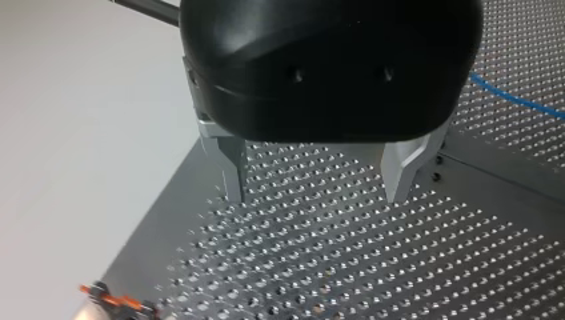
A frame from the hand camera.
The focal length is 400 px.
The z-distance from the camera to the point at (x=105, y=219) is 39.9 cm.
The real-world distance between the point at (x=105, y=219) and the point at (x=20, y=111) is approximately 17.9 cm.
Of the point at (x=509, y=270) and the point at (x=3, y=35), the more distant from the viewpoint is the point at (x=3, y=35).
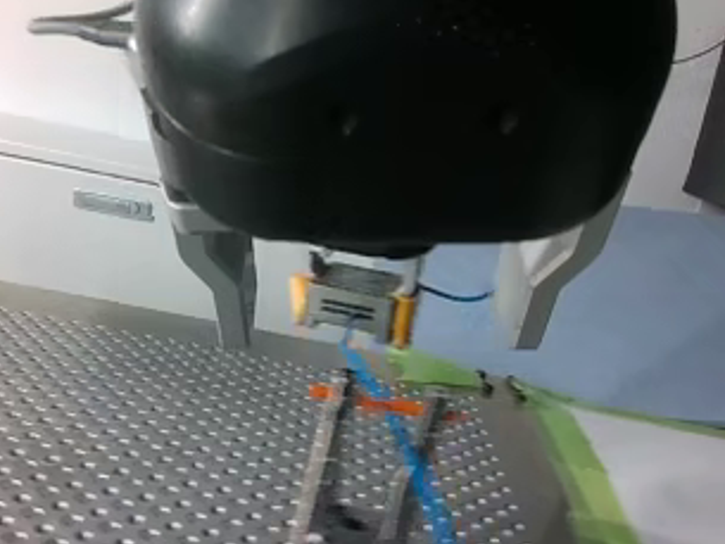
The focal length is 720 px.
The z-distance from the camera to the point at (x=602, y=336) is 81.5 cm.
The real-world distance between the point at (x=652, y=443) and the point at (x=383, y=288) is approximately 37.9 cm.
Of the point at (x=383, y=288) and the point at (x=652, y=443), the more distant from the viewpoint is the point at (x=652, y=443).
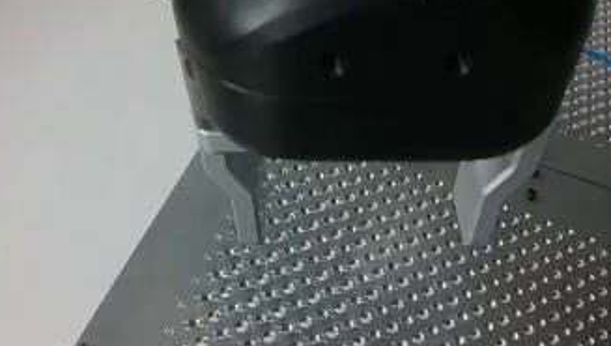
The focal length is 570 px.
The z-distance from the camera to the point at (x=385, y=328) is 40.2 cm.
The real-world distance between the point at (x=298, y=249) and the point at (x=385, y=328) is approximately 8.8 cm.
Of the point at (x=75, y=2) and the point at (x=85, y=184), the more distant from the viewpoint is the point at (x=75, y=2).
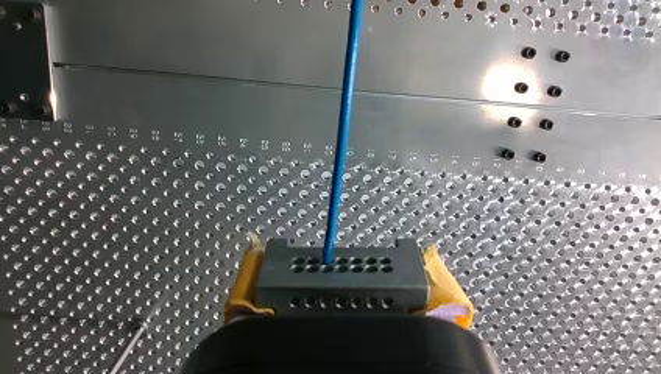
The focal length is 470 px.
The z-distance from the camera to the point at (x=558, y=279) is 48.2 cm.
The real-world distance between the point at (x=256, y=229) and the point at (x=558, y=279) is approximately 31.1 cm.
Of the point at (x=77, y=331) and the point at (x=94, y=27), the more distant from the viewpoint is the point at (x=77, y=331).
